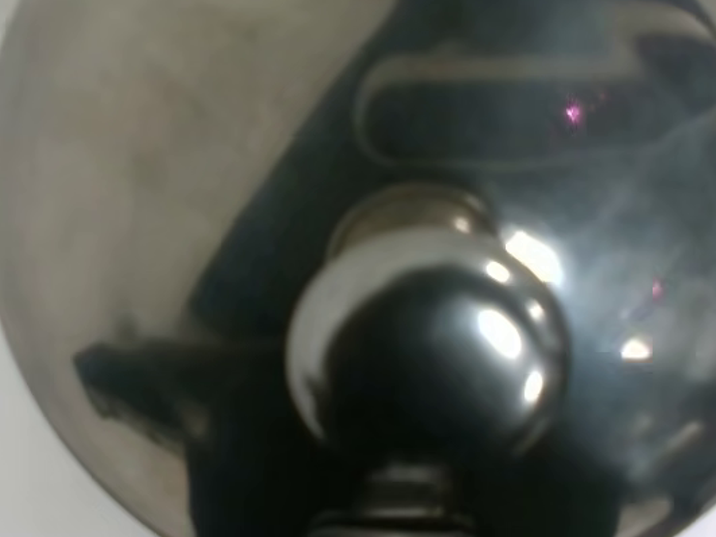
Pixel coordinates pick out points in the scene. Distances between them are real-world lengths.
The vector from the point at (26, 532) to the point at (14, 413) has a length of 44 mm.
The point at (26, 532) sits 279 mm from the camera.
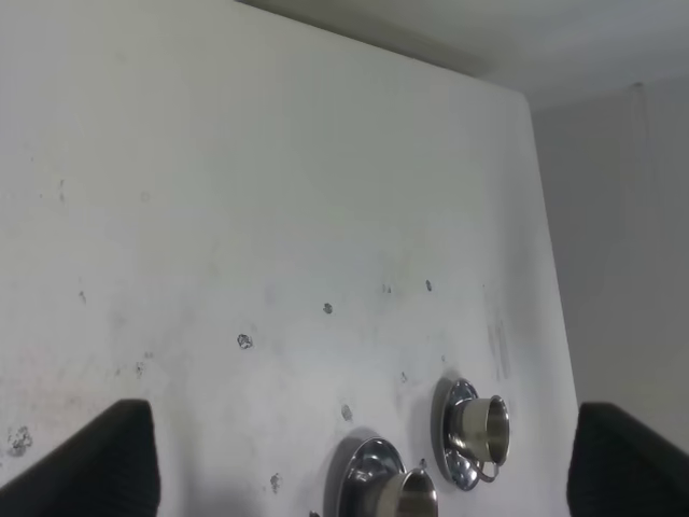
The vector from the point at (533, 492) to the point at (127, 251) has a length of 477 mm.
The point at (18, 54) sits 277 mm from the camera.
